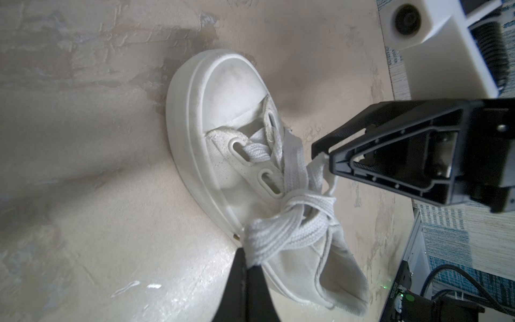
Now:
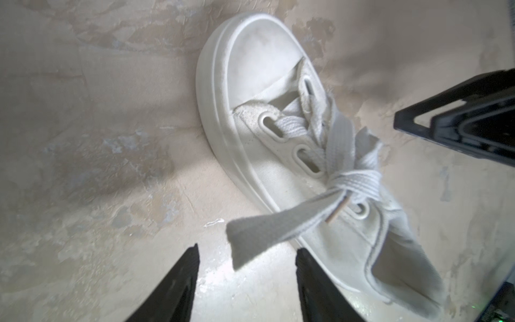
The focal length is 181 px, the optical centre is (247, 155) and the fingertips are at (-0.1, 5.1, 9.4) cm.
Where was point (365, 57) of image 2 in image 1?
[279, 78]
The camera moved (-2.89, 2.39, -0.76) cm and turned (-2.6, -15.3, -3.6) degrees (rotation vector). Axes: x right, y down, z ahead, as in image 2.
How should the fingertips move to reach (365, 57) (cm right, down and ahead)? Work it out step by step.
In image 1: (279, 78)
Lens distortion: small, but non-square pixels can throw off triangulation
Depth ≈ 21.8 cm
Right of the camera ≈ 14.4 cm
Down from the camera ≈ -11.1 cm
Offset = (right, down, depth) - fingertips = (14.4, -11.1, 21.8) - (-0.1, 5.1, 9.4) = (14.5, -16.2, 12.4) cm
Would the fingertips close on that exact spot? no
